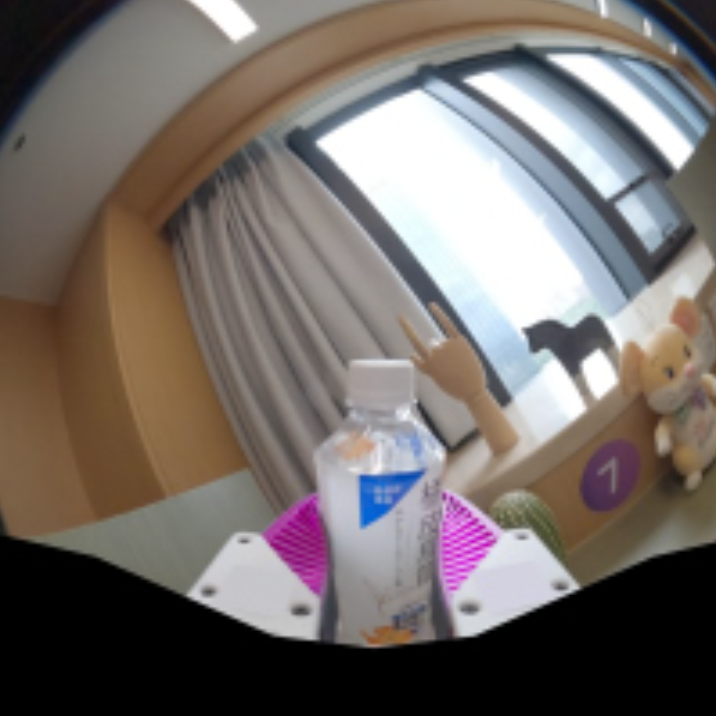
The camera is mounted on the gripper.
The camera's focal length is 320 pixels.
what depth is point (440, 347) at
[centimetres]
50.7
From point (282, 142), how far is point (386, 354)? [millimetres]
1100
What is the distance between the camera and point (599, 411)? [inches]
13.3
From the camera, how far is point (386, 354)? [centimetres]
76.5
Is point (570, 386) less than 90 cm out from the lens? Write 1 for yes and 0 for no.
1
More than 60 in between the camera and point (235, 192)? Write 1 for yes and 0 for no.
0
